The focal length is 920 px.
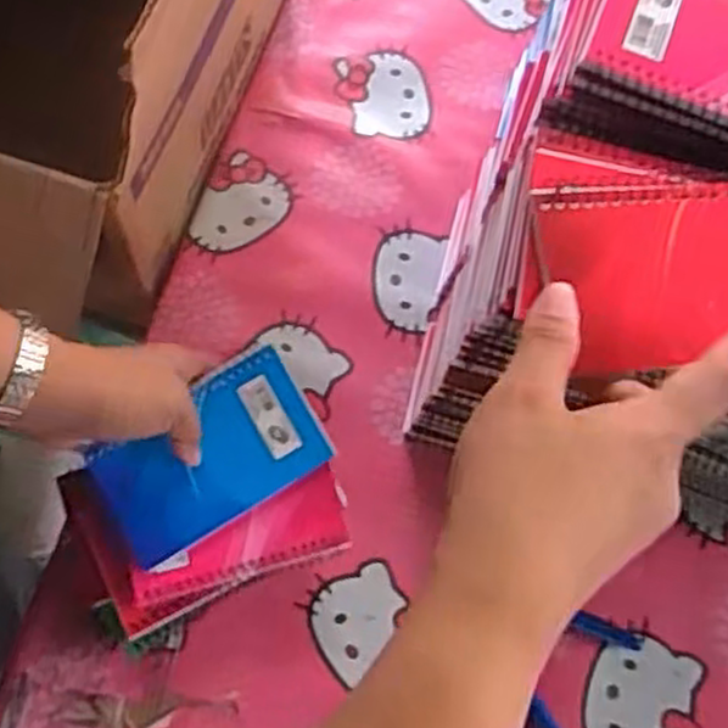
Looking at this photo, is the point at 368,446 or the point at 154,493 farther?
the point at 368,446

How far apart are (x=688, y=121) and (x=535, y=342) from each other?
15.9 cm

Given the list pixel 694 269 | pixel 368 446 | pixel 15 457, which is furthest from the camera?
pixel 15 457

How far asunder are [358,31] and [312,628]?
17.84 inches

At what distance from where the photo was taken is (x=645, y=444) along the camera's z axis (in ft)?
1.059

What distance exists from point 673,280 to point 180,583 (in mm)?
334

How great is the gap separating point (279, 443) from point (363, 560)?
101mm

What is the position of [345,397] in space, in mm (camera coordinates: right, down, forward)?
(-14, 22, 648)

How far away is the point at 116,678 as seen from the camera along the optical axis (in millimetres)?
586

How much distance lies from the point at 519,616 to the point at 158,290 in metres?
0.431

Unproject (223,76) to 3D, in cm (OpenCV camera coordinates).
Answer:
(-9.9, -20.3, 62.6)

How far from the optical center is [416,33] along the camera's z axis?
2.392ft

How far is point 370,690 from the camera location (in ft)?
0.958

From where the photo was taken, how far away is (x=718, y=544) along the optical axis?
64.1cm

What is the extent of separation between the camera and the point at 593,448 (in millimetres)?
320

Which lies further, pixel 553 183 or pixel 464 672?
pixel 553 183

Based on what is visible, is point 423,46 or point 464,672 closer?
point 464,672

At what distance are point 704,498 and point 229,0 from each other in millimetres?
451

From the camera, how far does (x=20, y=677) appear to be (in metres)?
0.575

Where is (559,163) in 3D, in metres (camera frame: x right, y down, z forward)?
(0.087, -0.090, 0.406)

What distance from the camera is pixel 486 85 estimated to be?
71.8 cm

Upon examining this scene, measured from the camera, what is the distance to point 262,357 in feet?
1.875

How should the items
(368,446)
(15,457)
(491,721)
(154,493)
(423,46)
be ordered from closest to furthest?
(491,721)
(154,493)
(368,446)
(423,46)
(15,457)
